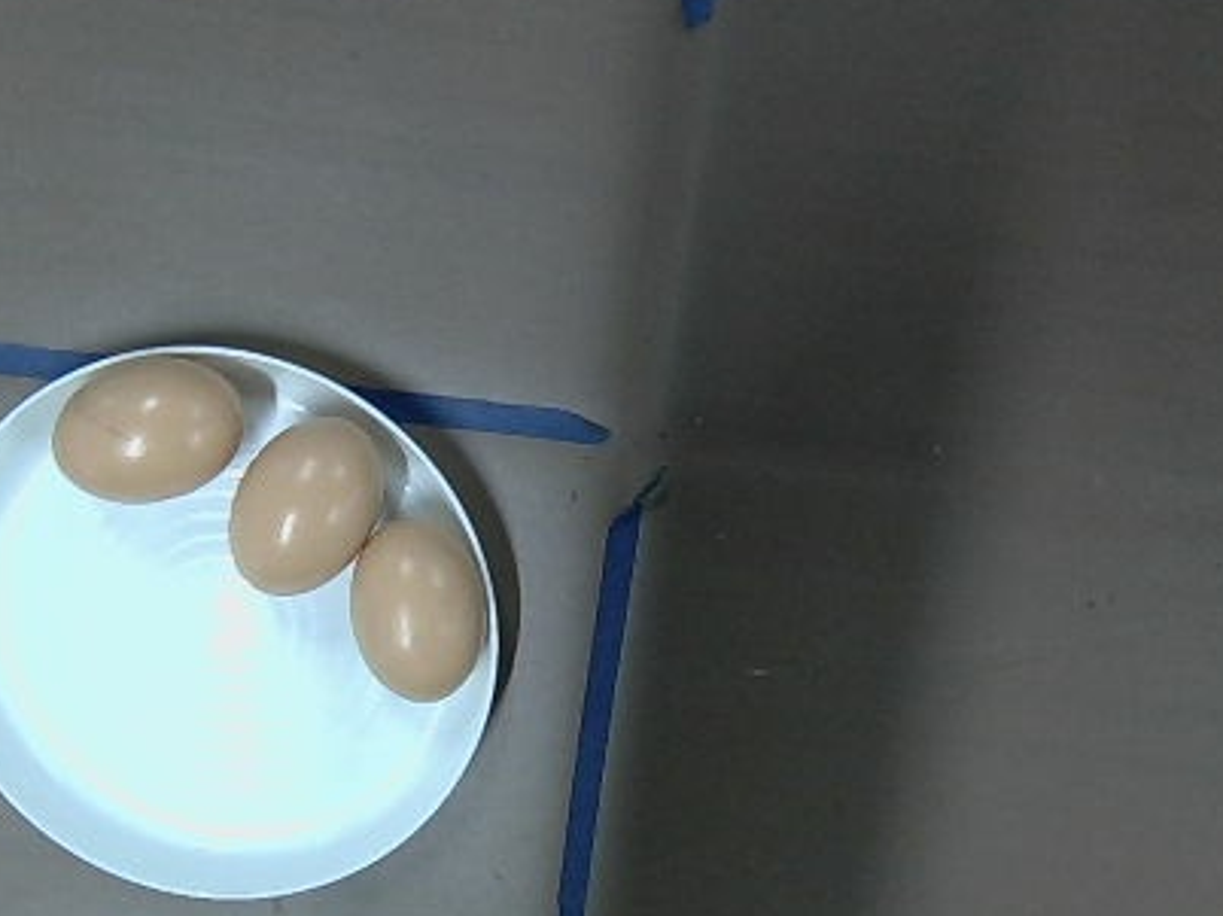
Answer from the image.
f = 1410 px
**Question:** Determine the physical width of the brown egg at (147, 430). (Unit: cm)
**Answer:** 5.4 cm

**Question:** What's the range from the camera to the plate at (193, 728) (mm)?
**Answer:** 472 mm

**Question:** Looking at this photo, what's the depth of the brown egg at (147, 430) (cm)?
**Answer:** 40.9 cm

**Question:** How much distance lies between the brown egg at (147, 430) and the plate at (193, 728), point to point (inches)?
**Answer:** 4.3 in

